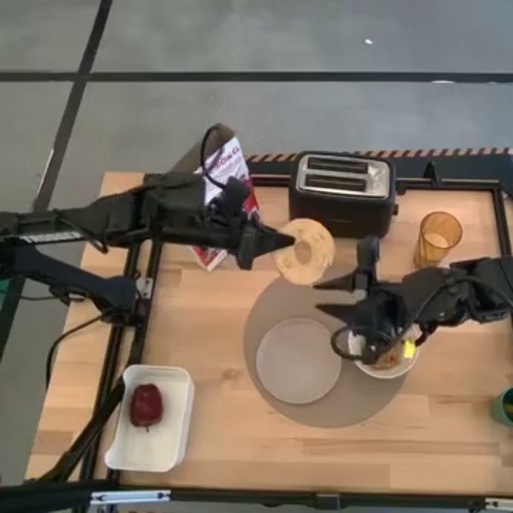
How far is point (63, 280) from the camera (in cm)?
80.9
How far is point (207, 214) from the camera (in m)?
0.661
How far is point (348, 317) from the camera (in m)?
0.661
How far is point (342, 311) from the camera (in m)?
0.674
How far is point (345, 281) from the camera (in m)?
0.649
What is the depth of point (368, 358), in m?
0.651
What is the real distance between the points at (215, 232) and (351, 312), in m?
0.232
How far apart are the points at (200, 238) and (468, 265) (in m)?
0.381
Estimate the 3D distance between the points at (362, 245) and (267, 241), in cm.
17.1
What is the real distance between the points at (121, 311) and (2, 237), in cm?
31.5
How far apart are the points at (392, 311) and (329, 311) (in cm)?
11.1
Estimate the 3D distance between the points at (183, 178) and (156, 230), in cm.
10.5
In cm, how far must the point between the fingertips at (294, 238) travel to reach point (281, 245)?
2.8
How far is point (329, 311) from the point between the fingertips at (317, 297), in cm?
3.0
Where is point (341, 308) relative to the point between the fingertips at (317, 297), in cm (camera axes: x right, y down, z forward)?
3.7, 1.6, -0.8
